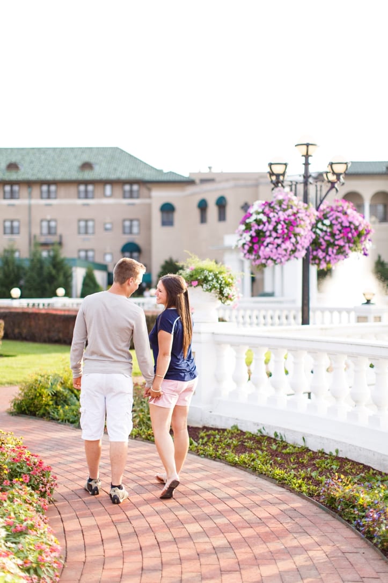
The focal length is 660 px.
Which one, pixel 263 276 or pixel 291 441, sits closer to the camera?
pixel 291 441

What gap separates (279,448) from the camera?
23.8ft

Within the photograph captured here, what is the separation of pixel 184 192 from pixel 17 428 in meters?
54.2

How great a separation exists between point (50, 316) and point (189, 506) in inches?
683

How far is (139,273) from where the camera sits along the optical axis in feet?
18.5

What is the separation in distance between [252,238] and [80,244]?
52.6 m

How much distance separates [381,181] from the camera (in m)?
58.8

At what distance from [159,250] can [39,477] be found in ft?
185

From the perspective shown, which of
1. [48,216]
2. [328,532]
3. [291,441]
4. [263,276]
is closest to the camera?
[328,532]

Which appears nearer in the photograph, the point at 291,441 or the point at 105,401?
the point at 105,401

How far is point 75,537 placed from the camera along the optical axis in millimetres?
4723

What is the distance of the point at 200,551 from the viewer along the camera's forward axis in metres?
4.49

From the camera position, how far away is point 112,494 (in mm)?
5465

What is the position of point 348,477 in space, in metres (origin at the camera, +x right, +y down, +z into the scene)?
(1.37, 1.65, 5.86)

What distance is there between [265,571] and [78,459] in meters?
3.27

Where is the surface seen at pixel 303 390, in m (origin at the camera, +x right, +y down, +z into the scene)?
(1.25, 1.13, 7.52)

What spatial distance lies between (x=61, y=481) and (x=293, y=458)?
2359mm

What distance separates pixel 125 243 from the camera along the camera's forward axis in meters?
62.9

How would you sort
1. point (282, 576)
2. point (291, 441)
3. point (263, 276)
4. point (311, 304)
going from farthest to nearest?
point (263, 276), point (311, 304), point (291, 441), point (282, 576)

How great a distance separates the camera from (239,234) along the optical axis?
42.6 ft

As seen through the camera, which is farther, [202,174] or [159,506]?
[202,174]

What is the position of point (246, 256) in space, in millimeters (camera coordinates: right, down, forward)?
(1007, -668, 12633)

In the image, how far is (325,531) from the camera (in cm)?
493
